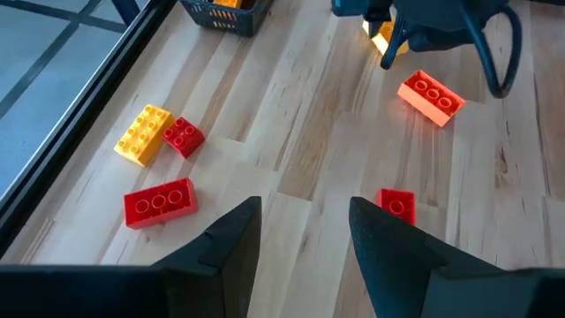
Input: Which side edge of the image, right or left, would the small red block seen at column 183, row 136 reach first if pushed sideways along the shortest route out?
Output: Left.
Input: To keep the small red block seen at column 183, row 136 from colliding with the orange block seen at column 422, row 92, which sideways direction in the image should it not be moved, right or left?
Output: Right.
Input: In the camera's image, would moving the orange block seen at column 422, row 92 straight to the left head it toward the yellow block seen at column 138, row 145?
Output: Yes.
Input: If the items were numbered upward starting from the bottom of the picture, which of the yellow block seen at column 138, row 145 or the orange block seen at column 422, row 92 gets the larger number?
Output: The orange block.
